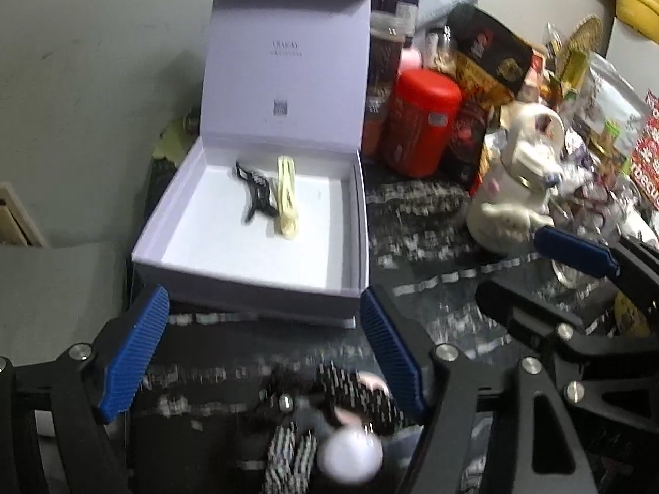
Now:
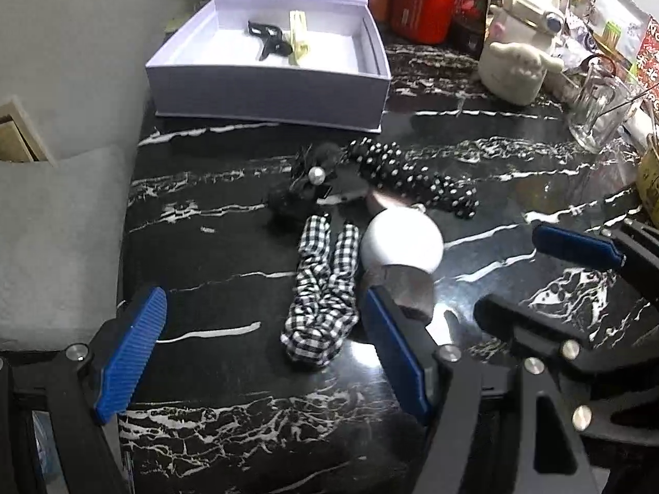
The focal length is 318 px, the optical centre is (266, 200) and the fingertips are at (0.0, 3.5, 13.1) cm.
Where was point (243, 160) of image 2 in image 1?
[225, 357]
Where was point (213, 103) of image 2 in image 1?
[198, 294]
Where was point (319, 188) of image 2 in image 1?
[287, 414]
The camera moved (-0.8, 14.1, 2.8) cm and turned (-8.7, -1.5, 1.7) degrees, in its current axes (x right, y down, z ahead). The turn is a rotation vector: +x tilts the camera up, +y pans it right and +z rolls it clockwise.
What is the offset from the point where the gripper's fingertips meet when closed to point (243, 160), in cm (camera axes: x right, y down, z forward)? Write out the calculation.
In image 1: (225, 357)
Lens distortion: too large to triangulate
Depth ≈ 26.4 cm
Right of the camera = (x − centre x) × depth ÷ focal length = (243 − 266) × 26.4 ÷ 318 = -1.9 cm
Down from the camera = (y − centre y) × depth ÷ focal length = (160 − 200) × 26.4 ÷ 318 = -3.3 cm
From the fingertips = (right, down, depth) − fingertips = (-1.9, -3.3, 26.4) − (0.0, 3.5, 13.1) = (-1.9, -6.8, 13.3) cm
Is that point where the fingertips would close? no
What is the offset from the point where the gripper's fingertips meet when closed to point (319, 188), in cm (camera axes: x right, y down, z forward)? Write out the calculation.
In image 1: (287, 414)
Lens distortion: too large to triangulate
Depth ≈ 20.7 cm
Right of the camera = (x − centre x) × depth ÷ focal length = (319 − 266) × 20.7 ÷ 318 = 3.4 cm
Down from the camera = (y − centre y) × depth ÷ focal length = (188 − 200) × 20.7 ÷ 318 = -0.8 cm
From the fingertips = (right, down, depth) − fingertips = (3.4, -0.8, 20.7) − (0.0, 3.5, 13.1) = (3.4, -4.3, 7.6) cm
Is that point where the fingertips would close? no
